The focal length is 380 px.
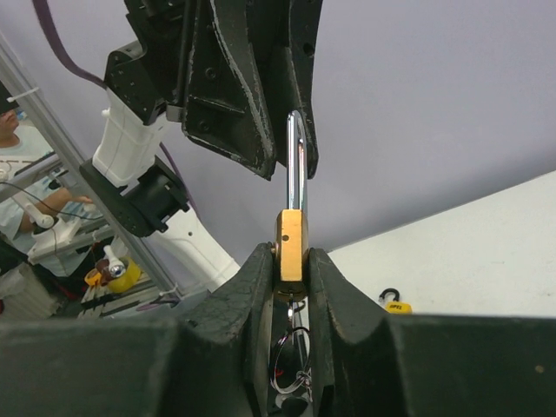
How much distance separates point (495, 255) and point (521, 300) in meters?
0.111

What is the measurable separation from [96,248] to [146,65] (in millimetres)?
1229

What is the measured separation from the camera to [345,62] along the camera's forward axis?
69.5 cm

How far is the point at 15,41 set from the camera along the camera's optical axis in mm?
623

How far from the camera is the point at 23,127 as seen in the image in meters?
1.543

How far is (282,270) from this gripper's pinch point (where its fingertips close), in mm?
26

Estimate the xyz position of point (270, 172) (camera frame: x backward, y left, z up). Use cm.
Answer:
(-17.5, 0.3, 1.7)

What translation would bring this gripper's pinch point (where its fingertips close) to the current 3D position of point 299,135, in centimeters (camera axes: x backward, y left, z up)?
(-1.9, -0.4, 5.1)

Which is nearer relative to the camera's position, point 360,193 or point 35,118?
point 35,118

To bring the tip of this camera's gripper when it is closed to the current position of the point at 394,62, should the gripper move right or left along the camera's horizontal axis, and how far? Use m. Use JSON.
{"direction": "right", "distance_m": 0.216}

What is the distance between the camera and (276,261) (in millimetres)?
129

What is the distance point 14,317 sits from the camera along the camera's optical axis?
2259mm

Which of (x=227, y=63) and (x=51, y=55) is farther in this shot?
(x=51, y=55)

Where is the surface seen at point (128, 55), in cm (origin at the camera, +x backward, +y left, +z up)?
(-31.7, 12.4, 12.7)

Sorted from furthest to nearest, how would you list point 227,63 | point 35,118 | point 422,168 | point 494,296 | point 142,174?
1. point 422,168
2. point 35,118
3. point 494,296
4. point 142,174
5. point 227,63

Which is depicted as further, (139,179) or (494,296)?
(494,296)

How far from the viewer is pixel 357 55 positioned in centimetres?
68.9

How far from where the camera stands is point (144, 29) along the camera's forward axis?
0.295 metres

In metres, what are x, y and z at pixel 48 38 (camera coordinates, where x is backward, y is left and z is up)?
(-0.609, 0.362, 0.268)

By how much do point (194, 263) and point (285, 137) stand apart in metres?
0.419

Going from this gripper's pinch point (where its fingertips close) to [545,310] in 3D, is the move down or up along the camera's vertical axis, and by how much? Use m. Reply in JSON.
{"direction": "down", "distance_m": 0.144}

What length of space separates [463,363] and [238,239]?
86.7 centimetres

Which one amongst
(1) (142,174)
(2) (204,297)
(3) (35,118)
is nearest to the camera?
(1) (142,174)

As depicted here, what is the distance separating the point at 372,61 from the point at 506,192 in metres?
0.426

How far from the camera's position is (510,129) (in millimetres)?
794

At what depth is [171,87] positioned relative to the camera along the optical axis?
0.319 m

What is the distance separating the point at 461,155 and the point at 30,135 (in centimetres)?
159.4
